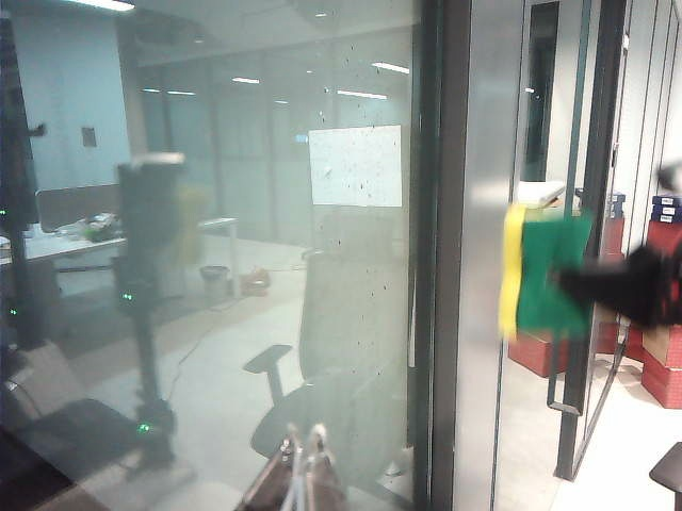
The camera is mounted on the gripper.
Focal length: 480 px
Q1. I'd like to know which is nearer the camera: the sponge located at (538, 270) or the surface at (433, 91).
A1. the sponge located at (538, 270)

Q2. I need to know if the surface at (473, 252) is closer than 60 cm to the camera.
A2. no

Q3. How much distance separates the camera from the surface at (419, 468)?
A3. 87.9 cm

